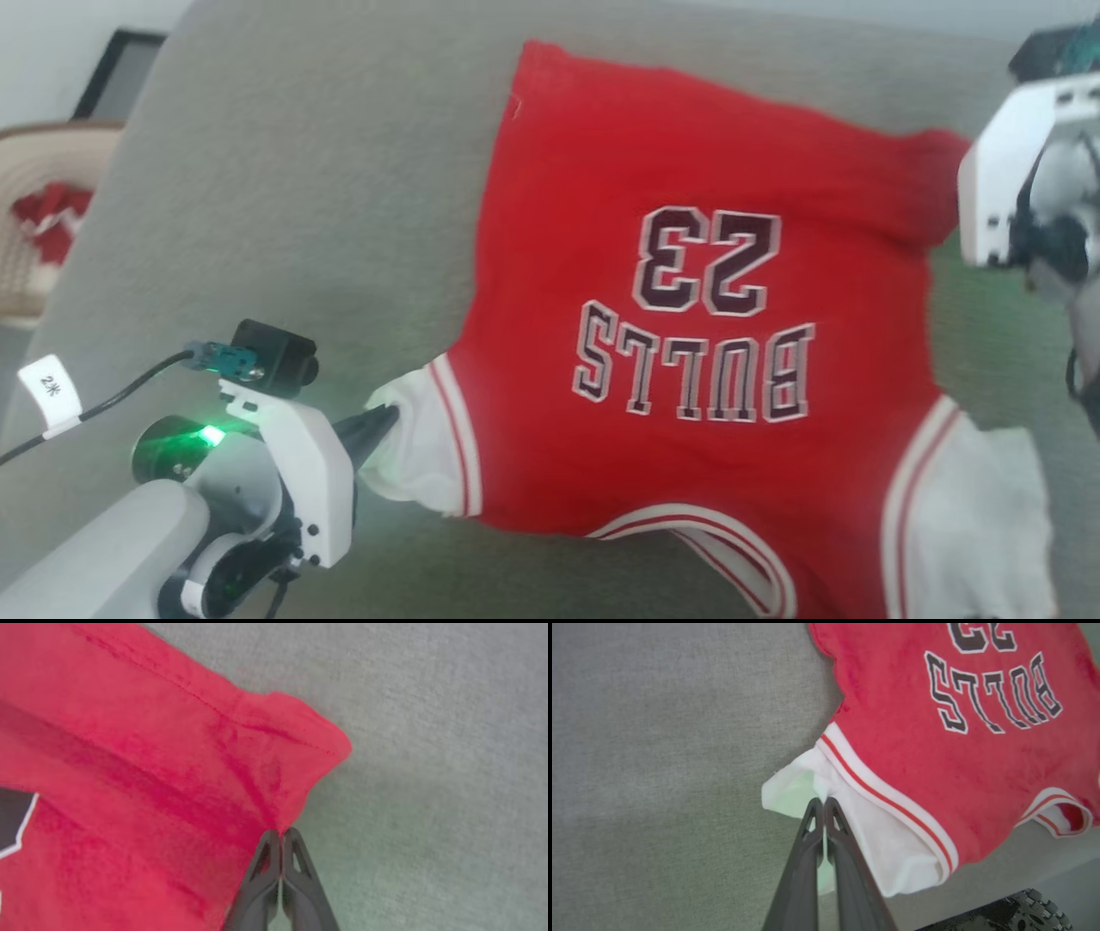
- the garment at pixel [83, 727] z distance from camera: 149 mm
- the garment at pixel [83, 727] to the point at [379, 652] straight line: 177 mm
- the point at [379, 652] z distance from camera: 172 mm
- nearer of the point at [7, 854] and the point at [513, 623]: The point at [7, 854]
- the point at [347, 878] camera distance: 150 mm
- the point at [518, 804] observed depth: 160 mm
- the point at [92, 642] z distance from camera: 156 mm
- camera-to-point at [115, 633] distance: 157 mm
